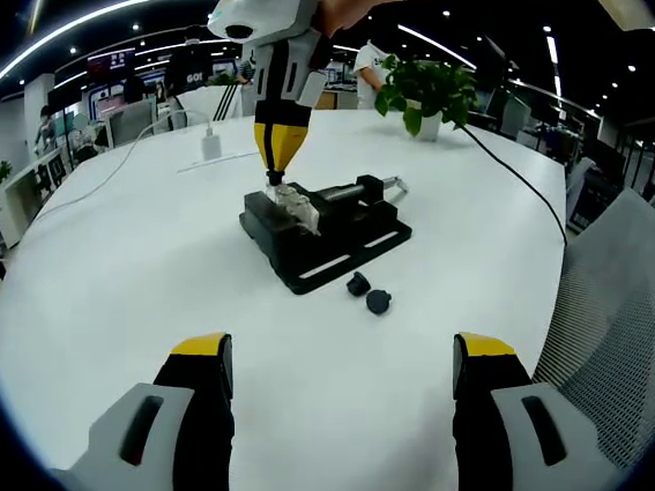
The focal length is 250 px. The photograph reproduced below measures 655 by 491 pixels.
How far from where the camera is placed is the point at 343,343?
0.159 metres

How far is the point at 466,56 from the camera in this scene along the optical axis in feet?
11.822

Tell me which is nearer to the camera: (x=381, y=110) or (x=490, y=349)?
(x=490, y=349)

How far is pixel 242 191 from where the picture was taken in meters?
0.340

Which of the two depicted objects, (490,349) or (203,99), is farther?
(203,99)

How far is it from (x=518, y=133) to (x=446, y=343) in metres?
5.265

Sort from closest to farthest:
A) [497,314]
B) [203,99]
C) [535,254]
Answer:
[497,314] → [535,254] → [203,99]

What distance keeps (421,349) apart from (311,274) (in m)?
0.110

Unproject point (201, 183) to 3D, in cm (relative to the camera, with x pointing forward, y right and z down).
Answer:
(36.5, -21.4, -10.3)

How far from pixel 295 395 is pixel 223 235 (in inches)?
7.33

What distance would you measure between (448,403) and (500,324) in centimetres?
9.3

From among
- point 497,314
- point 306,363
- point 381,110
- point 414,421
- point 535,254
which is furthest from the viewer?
point 381,110

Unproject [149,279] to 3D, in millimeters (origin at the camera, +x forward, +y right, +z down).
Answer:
(189, -172, 34)

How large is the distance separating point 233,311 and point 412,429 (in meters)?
0.150

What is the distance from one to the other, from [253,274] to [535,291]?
0.958ft

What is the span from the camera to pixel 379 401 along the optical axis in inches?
4.91

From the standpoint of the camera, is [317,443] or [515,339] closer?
[317,443]

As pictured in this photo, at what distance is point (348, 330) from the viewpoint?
0.549 ft

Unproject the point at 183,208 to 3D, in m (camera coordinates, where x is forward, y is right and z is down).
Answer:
(0.294, -0.200, -0.049)

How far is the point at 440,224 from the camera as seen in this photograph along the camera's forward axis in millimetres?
289

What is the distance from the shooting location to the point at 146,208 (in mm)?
292

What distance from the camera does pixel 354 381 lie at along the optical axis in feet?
0.446

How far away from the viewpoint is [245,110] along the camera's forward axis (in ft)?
3.308
